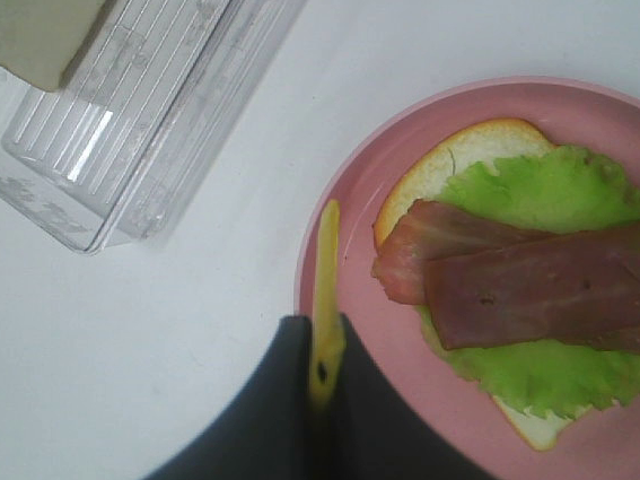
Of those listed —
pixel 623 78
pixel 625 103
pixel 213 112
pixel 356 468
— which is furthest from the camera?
pixel 213 112

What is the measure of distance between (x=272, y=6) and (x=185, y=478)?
294 mm

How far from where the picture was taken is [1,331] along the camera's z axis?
34.5cm

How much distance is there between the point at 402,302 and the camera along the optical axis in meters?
0.255

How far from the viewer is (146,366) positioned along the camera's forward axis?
1.065ft

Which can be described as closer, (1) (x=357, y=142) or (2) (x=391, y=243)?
(2) (x=391, y=243)

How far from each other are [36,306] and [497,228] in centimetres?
26.7

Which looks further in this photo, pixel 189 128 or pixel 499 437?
pixel 189 128

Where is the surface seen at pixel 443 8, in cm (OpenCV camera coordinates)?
(6.5, -12.2, 29.3)

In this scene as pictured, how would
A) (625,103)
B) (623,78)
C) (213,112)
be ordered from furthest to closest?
(213,112) > (623,78) > (625,103)

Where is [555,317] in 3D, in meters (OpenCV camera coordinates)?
(0.100, 0.033, 0.245)

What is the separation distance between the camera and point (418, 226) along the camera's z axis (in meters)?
0.257

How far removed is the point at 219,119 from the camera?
1.039 feet

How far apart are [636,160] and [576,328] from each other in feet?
0.278

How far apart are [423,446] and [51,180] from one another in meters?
0.323

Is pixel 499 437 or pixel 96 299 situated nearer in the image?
pixel 499 437

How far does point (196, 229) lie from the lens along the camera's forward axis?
12.58 inches

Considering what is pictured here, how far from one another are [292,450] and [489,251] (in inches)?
7.77

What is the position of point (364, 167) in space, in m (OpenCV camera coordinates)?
(0.022, -0.036, 0.282)

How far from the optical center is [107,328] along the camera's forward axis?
0.330 m

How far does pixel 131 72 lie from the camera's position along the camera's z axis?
328mm

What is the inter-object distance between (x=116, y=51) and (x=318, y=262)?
17.9 centimetres

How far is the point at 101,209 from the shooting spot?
0.330 metres
